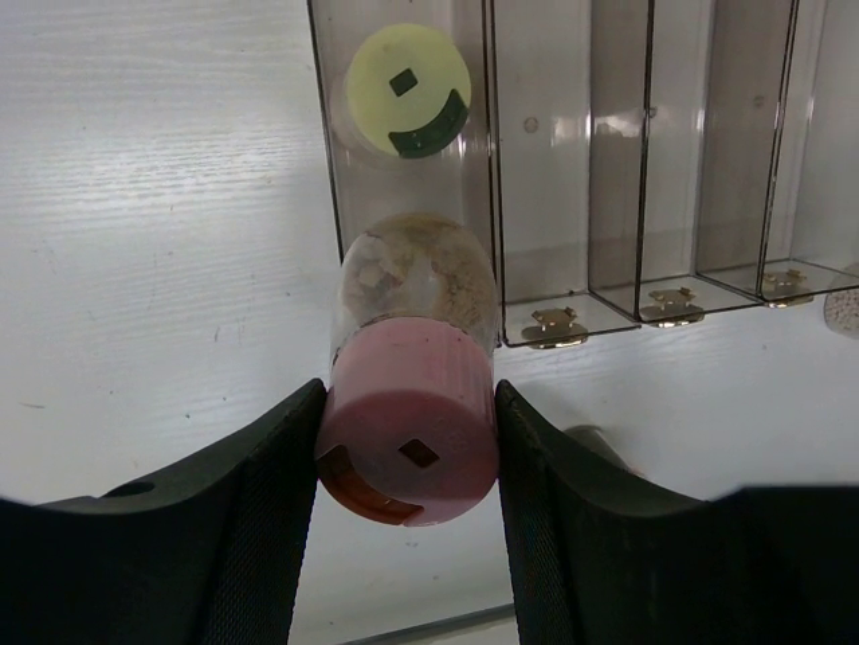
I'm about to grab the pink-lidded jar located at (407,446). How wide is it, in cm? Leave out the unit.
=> 4.2
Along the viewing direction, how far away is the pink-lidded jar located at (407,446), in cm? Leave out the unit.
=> 12.1
